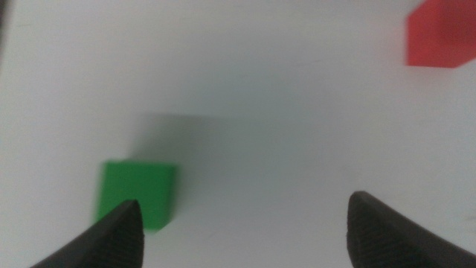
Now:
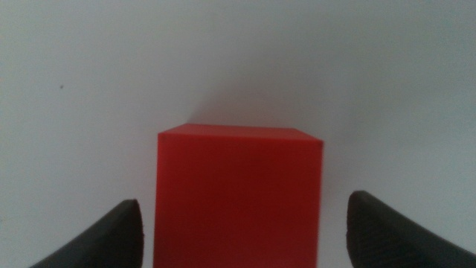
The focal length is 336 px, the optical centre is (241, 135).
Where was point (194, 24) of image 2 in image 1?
out of view
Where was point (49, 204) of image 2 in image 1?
[332, 55]
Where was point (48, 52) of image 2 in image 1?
out of view
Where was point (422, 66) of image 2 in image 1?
out of view
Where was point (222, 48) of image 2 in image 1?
out of view
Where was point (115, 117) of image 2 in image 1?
[363, 15]
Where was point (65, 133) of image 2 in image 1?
[339, 22]
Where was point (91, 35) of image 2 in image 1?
out of view
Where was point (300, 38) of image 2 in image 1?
out of view
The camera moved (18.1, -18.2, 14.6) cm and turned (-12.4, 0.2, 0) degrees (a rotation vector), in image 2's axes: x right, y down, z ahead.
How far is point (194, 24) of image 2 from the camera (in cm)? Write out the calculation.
In image 1: out of view, so can't triangulate
Depth ~ 15.8 cm
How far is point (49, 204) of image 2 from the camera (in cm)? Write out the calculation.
In image 1: (332, 55)
Lens distortion: small
Corrected for the turn = (332, 55) rotated by (12.4, -0.2, 0) degrees = (338, -27)
Parallax in x = 338 - 49 = 289 px
Pixels from centre = 338 - 241 = 97 px
Depth = (focal length * move right - pixels from centre * move ahead) / parallax = (336 * 18.1 - 97 * 14.6) / 289 = (6081.6 - 1416.2) / 289 = 4665.4 / 289 = 16.1 cm
